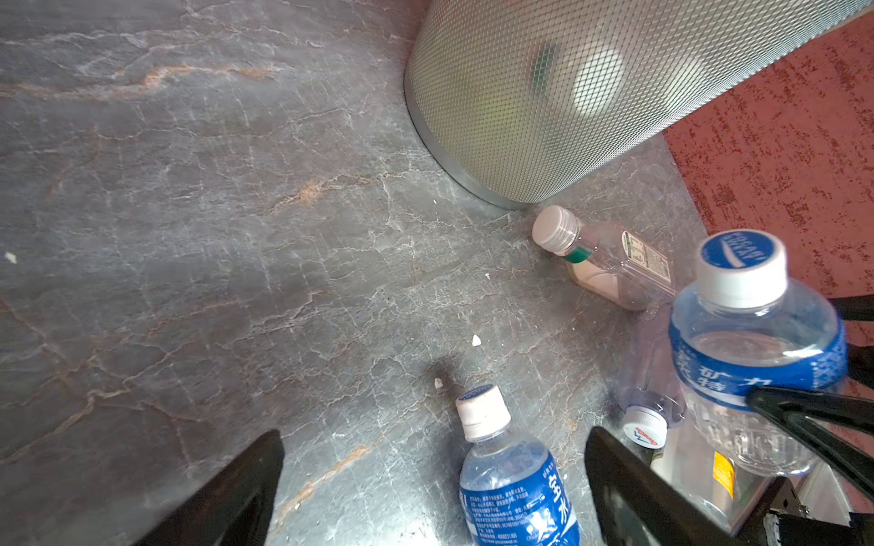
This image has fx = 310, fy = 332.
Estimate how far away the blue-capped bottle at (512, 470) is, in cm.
18.0
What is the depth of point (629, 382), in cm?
31.2
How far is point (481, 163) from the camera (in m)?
0.278
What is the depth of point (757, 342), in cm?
15.1
